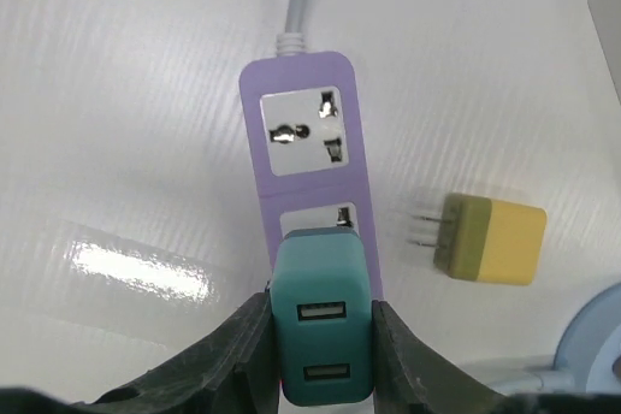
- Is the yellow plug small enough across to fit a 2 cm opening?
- No.
